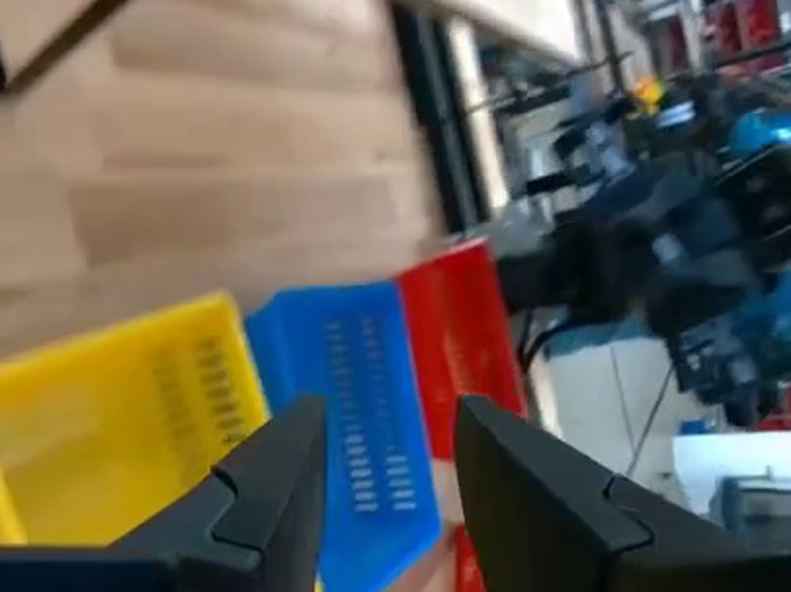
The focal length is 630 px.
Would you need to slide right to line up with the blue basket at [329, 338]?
no
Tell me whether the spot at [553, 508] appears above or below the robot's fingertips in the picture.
below
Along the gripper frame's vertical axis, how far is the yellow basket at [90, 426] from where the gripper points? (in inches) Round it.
down: 3
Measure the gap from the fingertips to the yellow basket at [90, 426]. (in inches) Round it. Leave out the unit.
8
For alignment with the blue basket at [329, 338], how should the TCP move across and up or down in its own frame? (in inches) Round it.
left: 1 / down: 4
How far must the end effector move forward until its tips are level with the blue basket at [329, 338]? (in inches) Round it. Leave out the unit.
11
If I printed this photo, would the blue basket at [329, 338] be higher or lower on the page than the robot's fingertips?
higher
